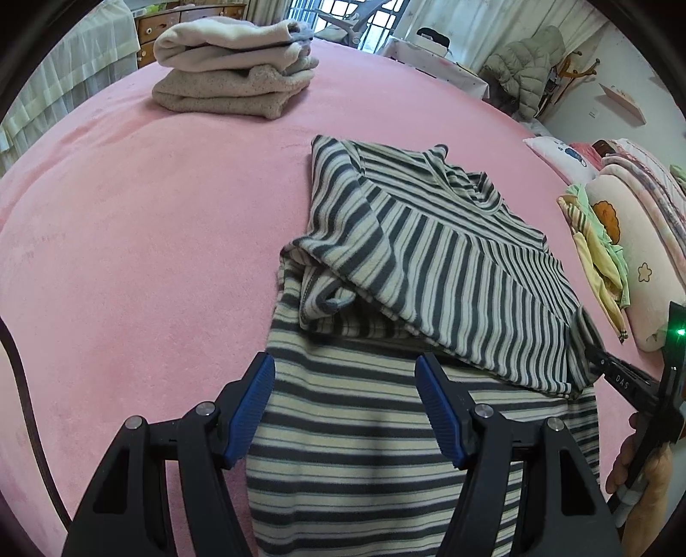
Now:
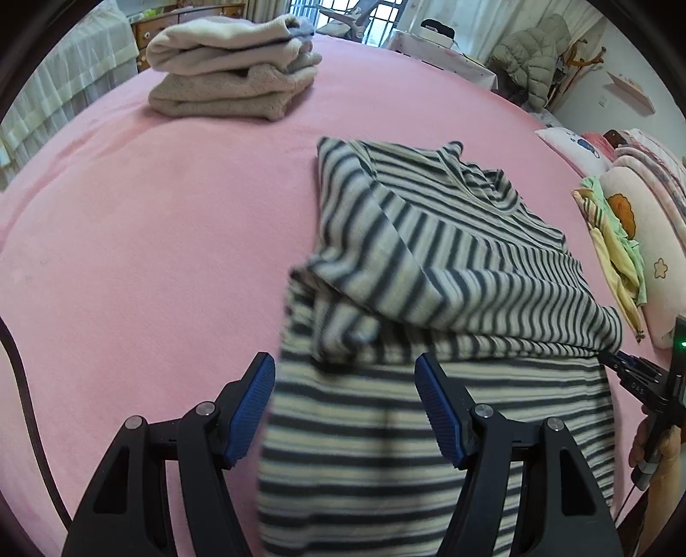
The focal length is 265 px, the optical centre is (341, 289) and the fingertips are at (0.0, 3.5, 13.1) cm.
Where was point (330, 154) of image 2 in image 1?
[323, 150]
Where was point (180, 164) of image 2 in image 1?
[182, 155]
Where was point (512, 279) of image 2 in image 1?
[491, 272]
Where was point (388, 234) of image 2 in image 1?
[370, 220]
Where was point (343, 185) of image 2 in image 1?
[333, 177]
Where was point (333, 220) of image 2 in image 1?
[322, 207]
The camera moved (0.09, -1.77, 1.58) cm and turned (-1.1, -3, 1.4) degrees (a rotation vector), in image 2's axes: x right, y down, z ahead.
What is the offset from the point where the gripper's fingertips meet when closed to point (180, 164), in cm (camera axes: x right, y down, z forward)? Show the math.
Match in image 1: (182, 155)
Lens distortion: too large to triangulate
Depth ≈ 20.5 cm
Right of the camera ≈ -16.0 cm
Down from the camera ≈ -12.5 cm
Offset = (right, down, depth) − fingertips = (-16.0, -12.5, 20.5) − (0.0, 3.5, 13.1) = (-16.0, -16.0, 7.4) cm
Is that point where the fingertips would close? no
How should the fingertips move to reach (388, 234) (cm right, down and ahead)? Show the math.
Match in image 1: (370, 220)
Lens distortion: small
Corrected for the turn = (370, 220) rotated by (1.1, 3, -1.4) degrees = (383, 213)
Shift in y = 213 − 234 = -21 px
Pixels from centre = 213 − 289 = -76 px
Depth = (focal length × move down − pixels from centre × move ahead) / shift = (265 × (-1.77) − (-76) × 1.58) / (-21) = (-469.05 − (-120.08)) / (-21) = -348.97 / (-21) = 16.6 cm
Right of the camera ≈ 3.0 cm
Down from the camera ≈ -3.6 cm
Offset = (right, down, depth) − fingertips = (3.0, -3.6, 16.6) − (0.0, 3.5, 13.1) = (3.0, -7.1, 3.5) cm
Is that point where the fingertips would close? no
